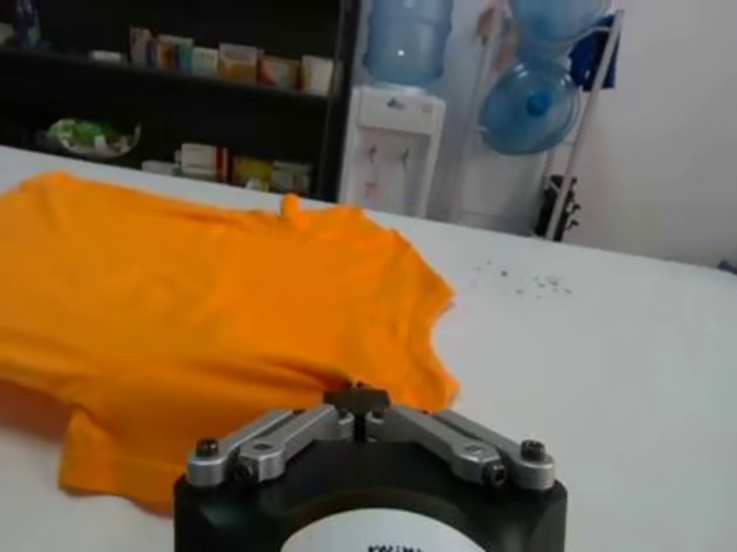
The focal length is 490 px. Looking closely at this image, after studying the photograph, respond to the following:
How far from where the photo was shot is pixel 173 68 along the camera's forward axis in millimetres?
1843

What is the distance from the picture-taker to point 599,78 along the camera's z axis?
148.4 centimetres

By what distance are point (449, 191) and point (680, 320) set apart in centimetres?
146.2

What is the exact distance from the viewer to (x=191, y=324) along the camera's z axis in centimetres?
39.1

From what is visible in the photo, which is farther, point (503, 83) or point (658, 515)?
point (503, 83)

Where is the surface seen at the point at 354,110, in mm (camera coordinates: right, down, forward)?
(-46, -524, 1556)

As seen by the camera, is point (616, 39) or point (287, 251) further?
point (616, 39)

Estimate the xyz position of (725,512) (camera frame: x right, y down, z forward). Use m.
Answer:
(0.220, 0.146, 0.320)

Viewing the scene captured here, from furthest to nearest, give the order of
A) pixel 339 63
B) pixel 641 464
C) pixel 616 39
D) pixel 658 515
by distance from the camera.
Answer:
1. pixel 339 63
2. pixel 616 39
3. pixel 641 464
4. pixel 658 515

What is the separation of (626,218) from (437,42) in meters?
1.06

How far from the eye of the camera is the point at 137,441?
270mm

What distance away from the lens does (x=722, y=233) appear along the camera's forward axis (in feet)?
6.61

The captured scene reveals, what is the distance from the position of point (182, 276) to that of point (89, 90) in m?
1.93

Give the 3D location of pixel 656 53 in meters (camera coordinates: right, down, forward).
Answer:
(0.994, -0.773, 1.778)

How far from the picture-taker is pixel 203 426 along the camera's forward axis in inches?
11.05

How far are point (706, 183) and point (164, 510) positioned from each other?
7.323 feet

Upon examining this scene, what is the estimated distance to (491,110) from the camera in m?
1.55

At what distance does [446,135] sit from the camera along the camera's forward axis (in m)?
1.91

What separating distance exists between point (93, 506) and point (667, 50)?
212.6 centimetres

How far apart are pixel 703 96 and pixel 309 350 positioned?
2.01 metres

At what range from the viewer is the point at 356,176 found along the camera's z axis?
165.2 cm

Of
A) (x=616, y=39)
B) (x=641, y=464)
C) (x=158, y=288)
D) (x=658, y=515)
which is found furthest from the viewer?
(x=616, y=39)
